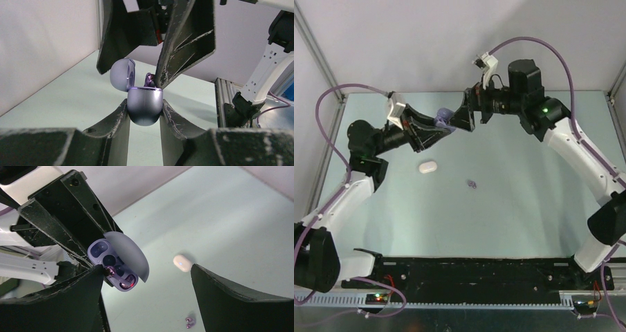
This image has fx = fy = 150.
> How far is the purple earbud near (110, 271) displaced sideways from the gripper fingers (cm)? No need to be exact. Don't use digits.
left four centimetres
